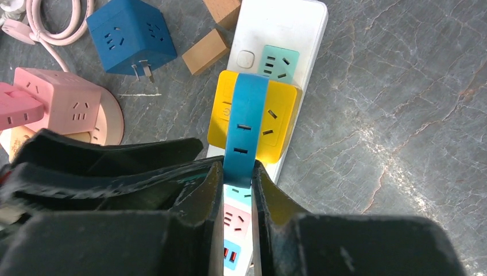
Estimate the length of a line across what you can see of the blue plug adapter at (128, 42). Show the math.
Physical size ≈ 7.9 cm
Edge pixels: (98, 54), (167, 27)
Size in the image = sqrt((167 - 98)^2 + (54 - 27)^2) = 74 px
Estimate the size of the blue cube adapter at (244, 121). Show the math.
Physical size ≈ 5.9 cm
Edge pixels: (233, 185), (253, 74)
Size in the image = sqrt((253 - 233)^2 + (185 - 74)^2) = 113 px
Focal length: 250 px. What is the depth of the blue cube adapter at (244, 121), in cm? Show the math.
Distance = focal length * physical size / size in the image = 250 * 5.9 / 113 = 13.1 cm
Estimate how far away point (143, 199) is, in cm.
14.5
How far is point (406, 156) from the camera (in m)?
0.233
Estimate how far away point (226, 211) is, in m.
0.270
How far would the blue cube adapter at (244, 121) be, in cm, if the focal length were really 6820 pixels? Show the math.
Distance = focal length * physical size / size in the image = 6820 * 5.9 / 113 = 356.1 cm
